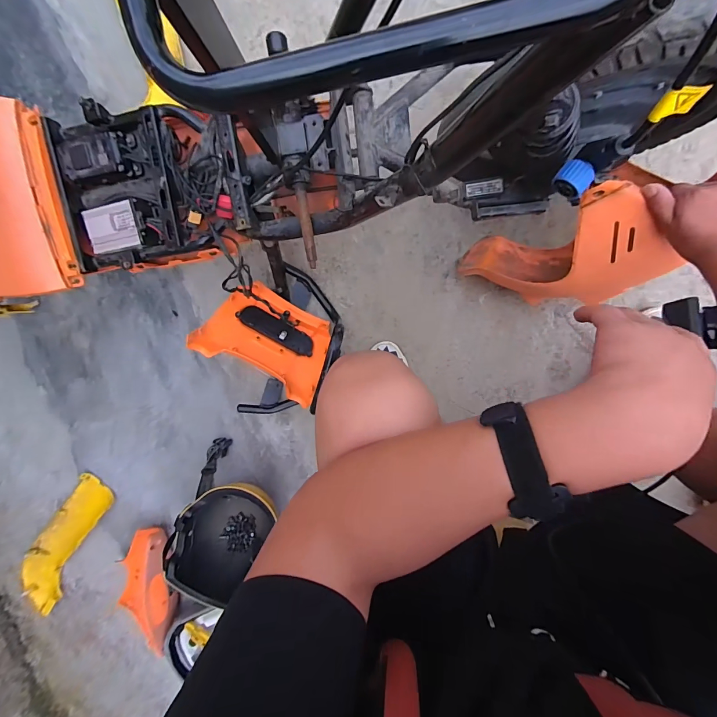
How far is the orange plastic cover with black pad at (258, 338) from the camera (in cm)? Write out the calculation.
Endpoints: (188, 334), (314, 399)
Physical size ≈ 28.1 cm
Size in the image = √((314 − 188)² + (399 − 334)²) = 142 px
Focal length ≈ 340 px
Depth = focal length × physical size ÷ size in the image = 340 × 28.1 ÷ 142 = 67.3 cm
